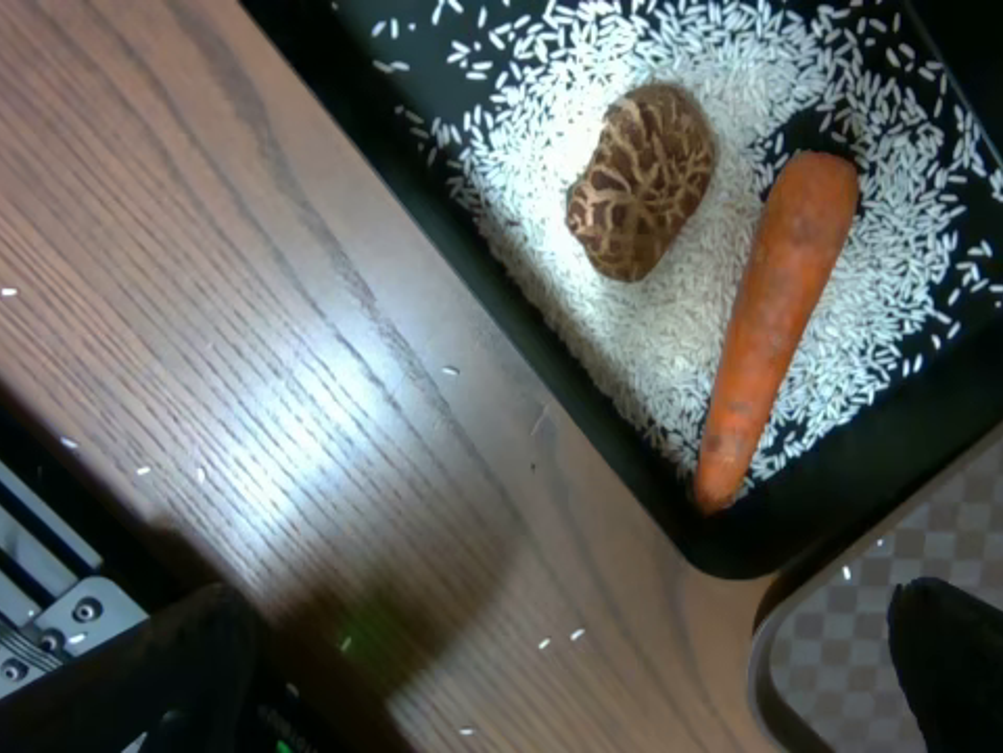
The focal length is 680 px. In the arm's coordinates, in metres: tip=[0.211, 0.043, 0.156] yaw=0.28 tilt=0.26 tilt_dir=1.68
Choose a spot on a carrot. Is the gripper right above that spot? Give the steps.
Carrot: at (811, 199)
Where the gripper would land: (553, 382)
Error right in the image: about 0.083 m
Error up in the image: about 0.065 m
Image right, in the arm's axes = (cos(yaw), sin(yaw)) = (cos(0.28), sin(0.28)) = (0.961, 0.276)
Image up, in the arm's axes = (-sin(yaw), cos(yaw)) = (-0.276, 0.961)
Move = error right * image right + error up * image up = 0.083 * (0.961, 0.276) + 0.065 * (-0.276, 0.961) = (0.062, 0.085) m
New position = tip + move = (0.211, 0.043) + (0.062, 0.085) = (0.273, 0.128) m
Distance to move = sqrt(0.062^2 + 0.085^2) = 0.105 m
Lined up (within 0.02 m)? 0.105 >= 0.02, so no
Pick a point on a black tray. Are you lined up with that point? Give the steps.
Black tray: at (807, 513)
Where the gripper would land: (553, 382)
Error right in the image: about 0.098 m
Error up in the image: about -0.051 m
Image right, in the arm's axes = (cos(yaw), sin(yaw)) = (cos(0.28), sin(0.28)) = (0.961, 0.276)
Image up, in the arm's axes = (-sin(yaw), cos(yaw)) = (-0.276, 0.961)
Move = error right * image right + error up * image up = 0.098 * (0.961, 0.276) + (-0.051) * (-0.276, 0.961) = (0.108, -0.022) m
New position = tip + move = (0.211, 0.043) + (0.108, -0.022) = (0.319, 0.021) m
Distance to move = sqrt(0.108^2 + (-0.022)^2) = 0.110 m
Lined up (within 0.02 m)? 0.110 >= 0.02, so no
